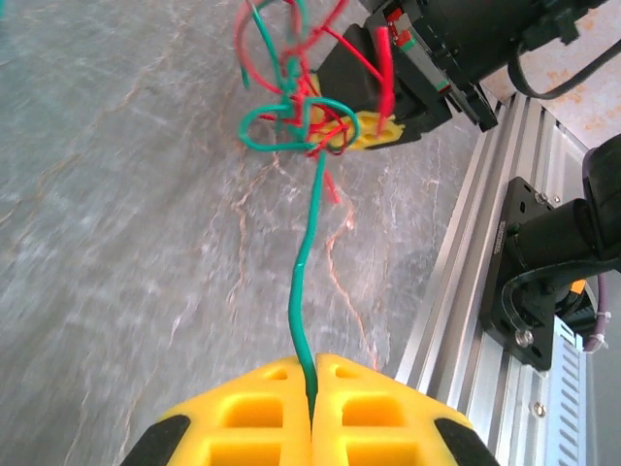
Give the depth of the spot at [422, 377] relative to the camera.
about 0.243 meters
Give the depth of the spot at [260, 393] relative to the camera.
about 0.072 meters
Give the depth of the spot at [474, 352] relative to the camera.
about 0.274 meters
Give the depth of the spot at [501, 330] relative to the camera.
about 0.286 meters
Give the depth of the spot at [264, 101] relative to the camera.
about 0.279 meters
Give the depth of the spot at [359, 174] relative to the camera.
about 0.295 meters
